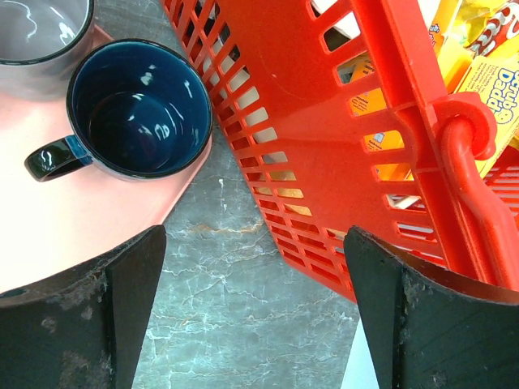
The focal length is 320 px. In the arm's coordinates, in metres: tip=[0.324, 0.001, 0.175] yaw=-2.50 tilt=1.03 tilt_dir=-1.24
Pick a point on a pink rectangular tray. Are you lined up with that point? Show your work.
Pink rectangular tray: at (62, 222)
Spot straight below the gripper: (174, 227)
Offset right in the image ≈ -0.091 m
Offset up in the image ≈ 0.005 m
Image right, in the arm's axes = (cos(yaw), sin(yaw)) = (cos(-2.50), sin(-2.50)) = (-0.801, -0.598)
Image up, in the arm's axes = (-sin(yaw), cos(yaw)) = (0.598, -0.801)
Move = offset right × image right + offset up × image up = -0.091 × (-0.801, -0.598) + 0.005 × (0.598, -0.801) = (0.076, 0.050) m
Goal = tip + move = (0.324, 0.001) + (0.076, 0.050) = (0.400, 0.051) m
Distance to move = √(0.076² + 0.050²) = 0.091 m
Lined up (within 0.02 m)? 0.091 ≥ 0.02, so no
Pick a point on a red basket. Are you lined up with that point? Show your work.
Red basket: at (305, 160)
Spot straight below the gripper: (174, 227)
Offset right in the image ≈ 0.052 m
Offset up in the image ≈ 0.044 m
Image right, in the arm's axes = (cos(yaw), sin(yaw)) = (cos(-2.50), sin(-2.50)) = (-0.801, -0.598)
Image up, in the arm's axes = (-sin(yaw), cos(yaw)) = (0.598, -0.801)
Move = offset right × image right + offset up × image up = 0.052 × (-0.801, -0.598) + 0.044 × (0.598, -0.801) = (-0.015, -0.066) m
Goal = tip + move = (0.324, 0.001) + (-0.015, -0.066) = (0.309, -0.065) m
Distance to move = √((-0.015)² + (-0.066)²) = 0.068 m
Lined up (within 0.02 m)? 0.068 ≥ 0.02, so no
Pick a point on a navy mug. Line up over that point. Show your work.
Navy mug: at (139, 111)
Spot straight below the gripper: (174, 227)
Offset right in the image ≈ -0.035 m
Offset up in the image ≈ 0.101 m
Image right, in the arm's axes = (cos(yaw), sin(yaw)) = (cos(-2.50), sin(-2.50)) = (-0.801, -0.598)
Image up, in the arm's axes = (-sin(yaw), cos(yaw)) = (0.598, -0.801)
Move = offset right × image right + offset up × image up = -0.035 × (-0.801, -0.598) + 0.101 × (0.598, -0.801) = (0.088, -0.060) m
Goal = tip + move = (0.324, 0.001) + (0.088, -0.060) = (0.412, -0.059) m
Distance to move = √(0.088² + (-0.060)²) = 0.107 m
Lined up already (within 0.02 m)? 0.107 ≥ 0.02, so no
